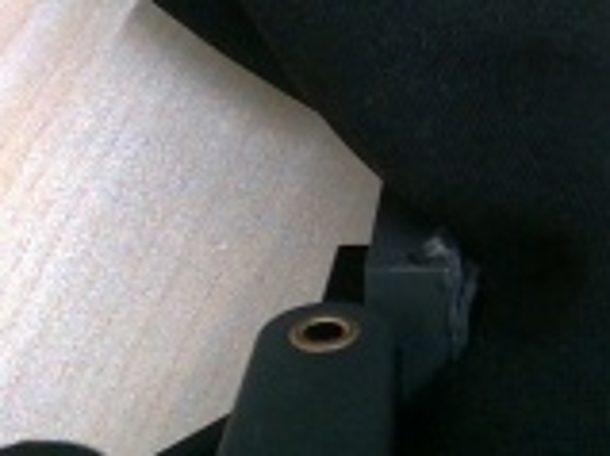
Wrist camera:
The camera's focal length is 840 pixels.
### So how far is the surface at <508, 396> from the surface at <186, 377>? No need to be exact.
0.05m

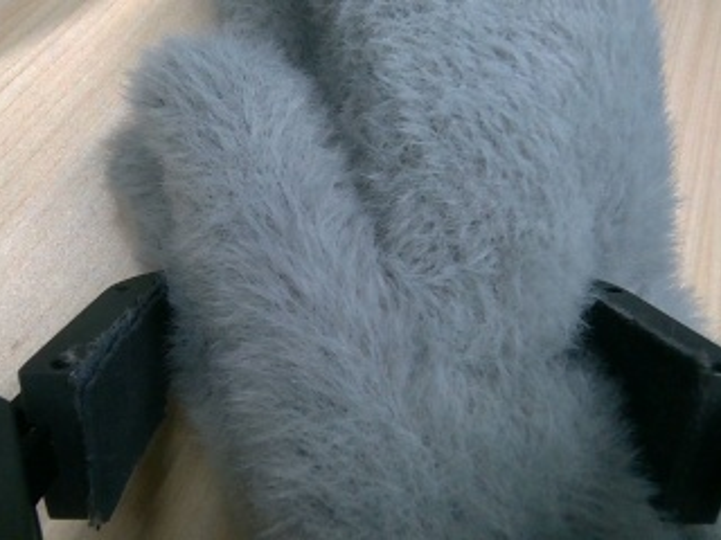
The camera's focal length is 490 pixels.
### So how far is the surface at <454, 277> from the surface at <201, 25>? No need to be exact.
0.10m

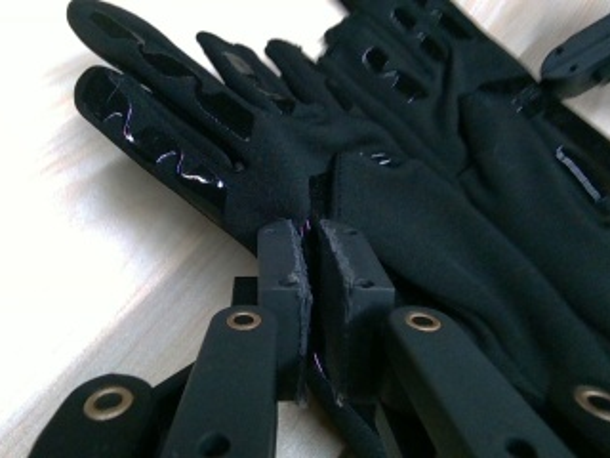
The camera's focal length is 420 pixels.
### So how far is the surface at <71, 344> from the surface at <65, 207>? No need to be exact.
0.04m

